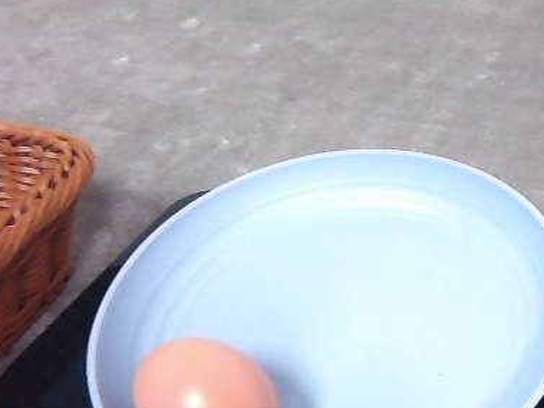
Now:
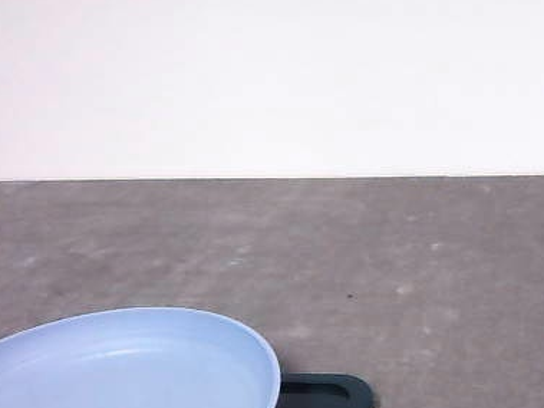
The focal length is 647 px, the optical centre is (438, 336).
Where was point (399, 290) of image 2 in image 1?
out of view
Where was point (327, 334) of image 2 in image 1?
out of view
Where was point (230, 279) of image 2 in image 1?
[479, 102]
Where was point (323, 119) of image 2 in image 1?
out of view
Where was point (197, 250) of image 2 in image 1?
[437, 53]
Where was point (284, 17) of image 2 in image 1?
out of view
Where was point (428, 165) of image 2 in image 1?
out of view
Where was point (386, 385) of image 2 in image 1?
out of view
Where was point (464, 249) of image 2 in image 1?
out of view
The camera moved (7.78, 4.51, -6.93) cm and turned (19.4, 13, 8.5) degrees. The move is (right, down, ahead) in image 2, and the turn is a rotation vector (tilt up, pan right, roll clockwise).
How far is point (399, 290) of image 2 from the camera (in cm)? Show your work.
Same point in image 1: out of view, so can't triangulate
Estimated depth: about 47.7 cm
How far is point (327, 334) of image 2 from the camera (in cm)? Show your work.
Same point in image 1: out of view, so can't triangulate
Estimated depth: about 42.7 cm
